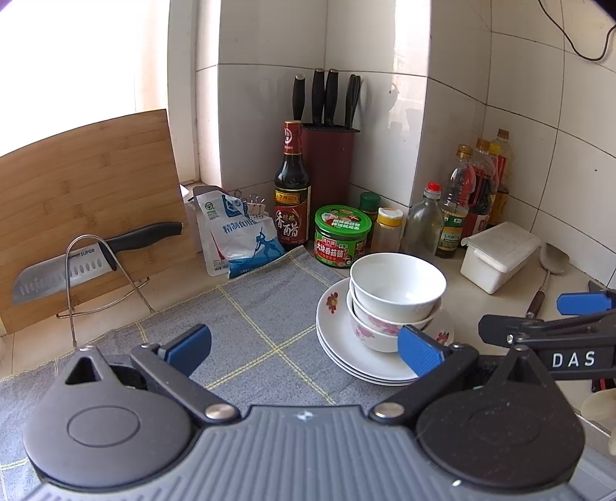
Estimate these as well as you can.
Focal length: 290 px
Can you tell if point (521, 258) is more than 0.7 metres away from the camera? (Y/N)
N
